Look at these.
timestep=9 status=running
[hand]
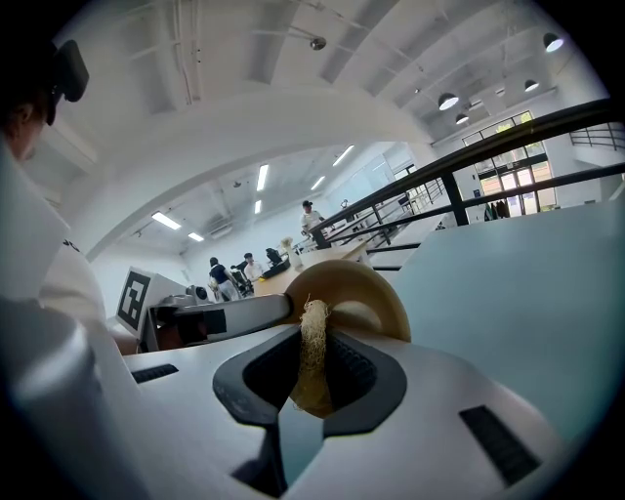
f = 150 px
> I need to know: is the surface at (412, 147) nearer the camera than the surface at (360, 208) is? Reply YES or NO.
NO
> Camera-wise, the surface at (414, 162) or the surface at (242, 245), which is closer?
surface at (414, 162)
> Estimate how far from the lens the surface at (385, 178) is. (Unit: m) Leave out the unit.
4.84
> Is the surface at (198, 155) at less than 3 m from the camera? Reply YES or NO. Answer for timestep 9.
YES
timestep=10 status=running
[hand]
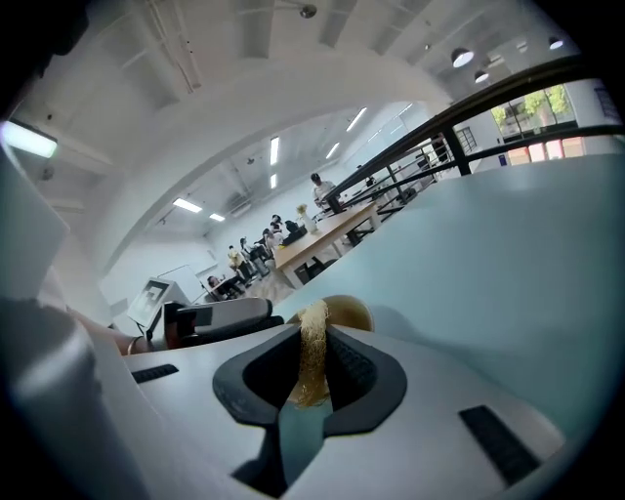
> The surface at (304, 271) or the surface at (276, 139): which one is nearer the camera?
surface at (304, 271)
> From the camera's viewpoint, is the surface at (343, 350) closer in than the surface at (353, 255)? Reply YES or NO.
YES
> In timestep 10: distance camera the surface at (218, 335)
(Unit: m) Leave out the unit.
0.11
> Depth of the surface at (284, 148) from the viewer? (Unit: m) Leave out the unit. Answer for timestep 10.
4.08
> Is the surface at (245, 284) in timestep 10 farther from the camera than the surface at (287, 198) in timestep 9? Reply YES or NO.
NO
